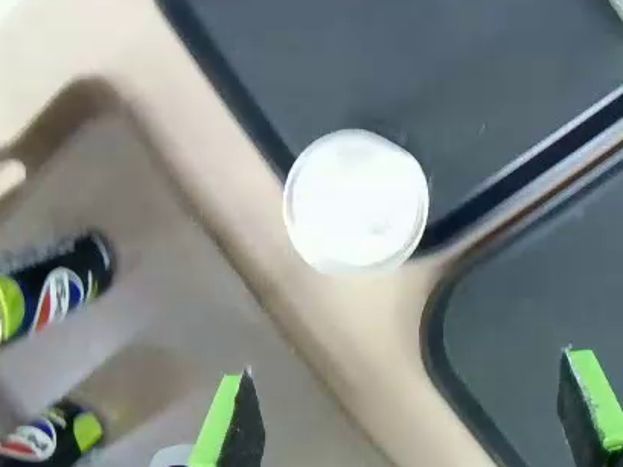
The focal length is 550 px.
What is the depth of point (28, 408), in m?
0.358
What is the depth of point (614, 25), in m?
0.283
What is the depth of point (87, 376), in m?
0.345
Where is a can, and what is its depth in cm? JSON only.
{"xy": [357, 203], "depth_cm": 19.1}
